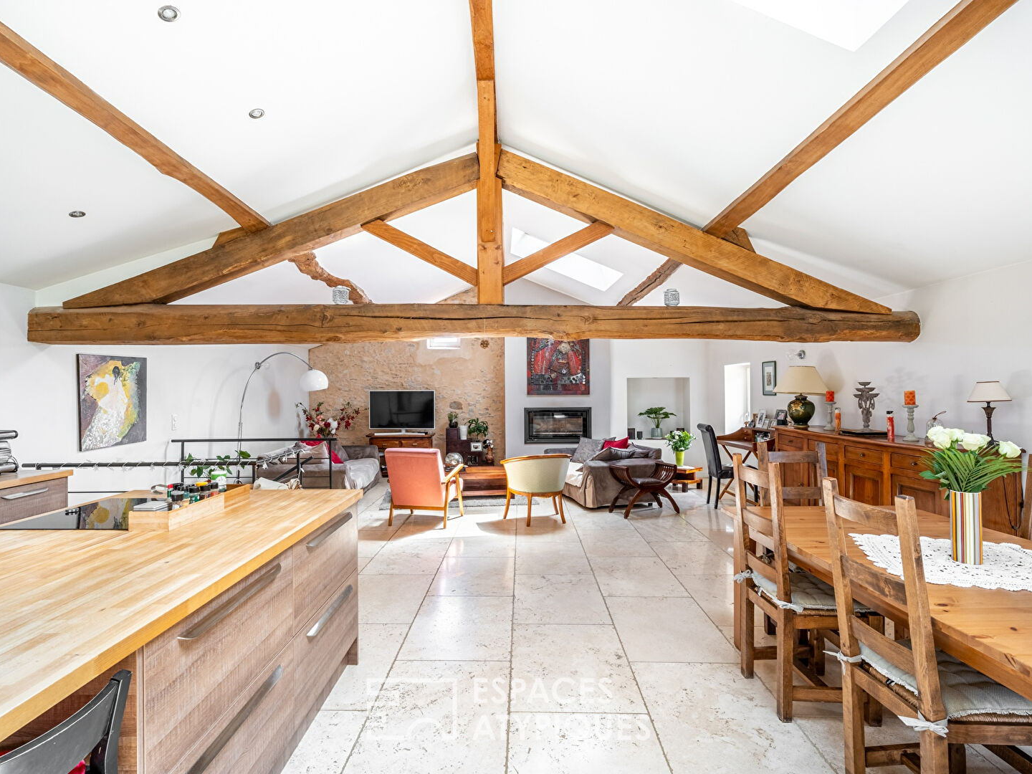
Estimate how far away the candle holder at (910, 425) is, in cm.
423.8
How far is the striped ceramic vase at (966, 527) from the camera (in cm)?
191.2
